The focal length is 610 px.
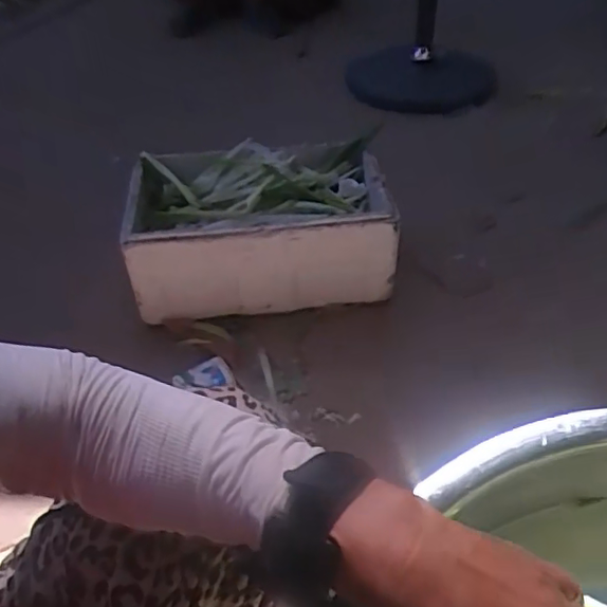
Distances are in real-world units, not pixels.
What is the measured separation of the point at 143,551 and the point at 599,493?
530 millimetres

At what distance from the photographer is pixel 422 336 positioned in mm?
1147

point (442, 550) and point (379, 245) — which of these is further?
point (379, 245)

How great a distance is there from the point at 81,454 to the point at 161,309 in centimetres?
80.5

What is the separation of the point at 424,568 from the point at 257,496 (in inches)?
3.12

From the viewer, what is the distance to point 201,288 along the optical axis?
42.73 inches

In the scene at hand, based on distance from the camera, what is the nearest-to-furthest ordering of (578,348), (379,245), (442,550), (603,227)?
(442,550), (379,245), (578,348), (603,227)

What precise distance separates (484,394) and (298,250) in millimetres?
436

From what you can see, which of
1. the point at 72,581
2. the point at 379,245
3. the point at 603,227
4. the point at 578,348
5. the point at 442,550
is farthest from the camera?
the point at 603,227

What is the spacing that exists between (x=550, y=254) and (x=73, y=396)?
1.161m

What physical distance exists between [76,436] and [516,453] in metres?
0.461

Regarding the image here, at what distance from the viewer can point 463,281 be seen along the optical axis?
1216 mm

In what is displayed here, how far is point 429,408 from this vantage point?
108.4cm

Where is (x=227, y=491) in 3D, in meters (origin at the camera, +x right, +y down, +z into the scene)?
(-0.036, 0.088, 0.287)

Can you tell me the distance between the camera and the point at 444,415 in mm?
1089

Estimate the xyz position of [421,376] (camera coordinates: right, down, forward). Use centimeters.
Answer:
(21.5, 13.4, 111.3)

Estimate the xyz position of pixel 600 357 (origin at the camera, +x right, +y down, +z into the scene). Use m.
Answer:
(0.590, 0.108, 1.211)

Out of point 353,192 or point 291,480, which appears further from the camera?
point 353,192

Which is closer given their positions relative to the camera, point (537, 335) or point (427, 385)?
point (427, 385)

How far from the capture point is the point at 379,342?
1110 millimetres

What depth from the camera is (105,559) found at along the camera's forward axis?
1.162 feet

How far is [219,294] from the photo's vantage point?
1096 mm

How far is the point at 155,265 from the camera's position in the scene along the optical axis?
3.428 ft
